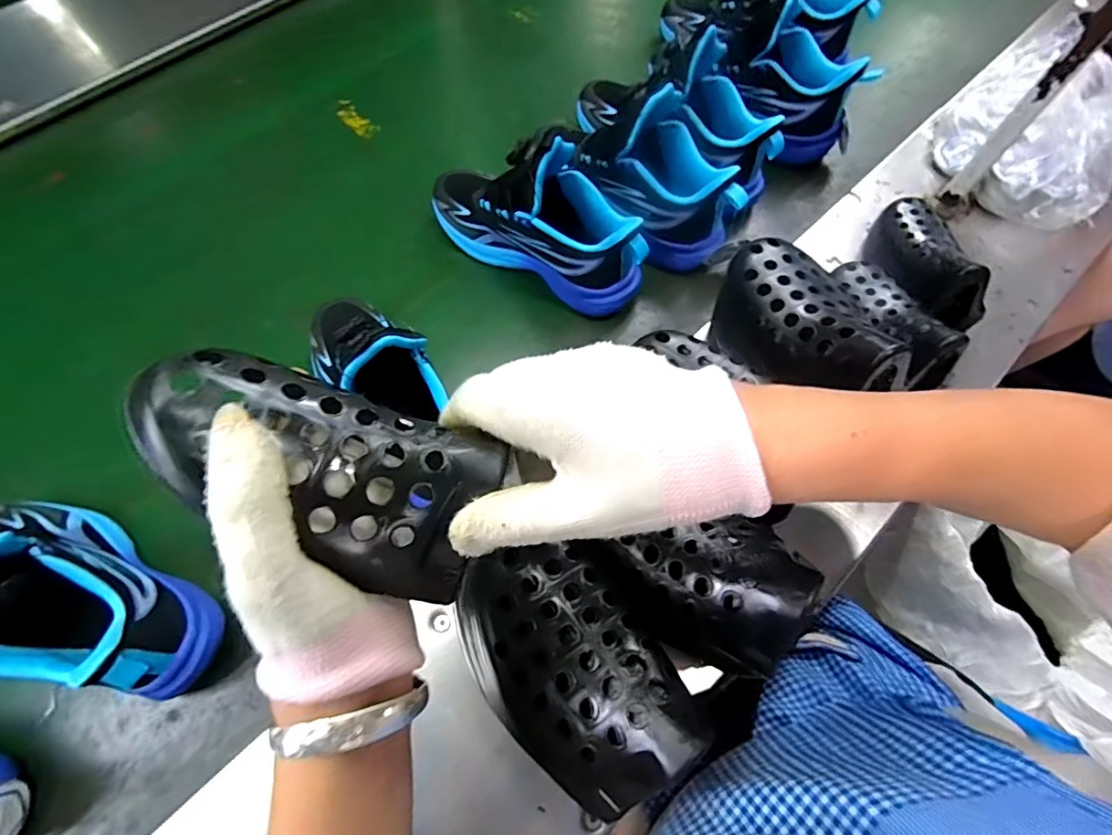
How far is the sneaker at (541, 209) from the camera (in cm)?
52.8
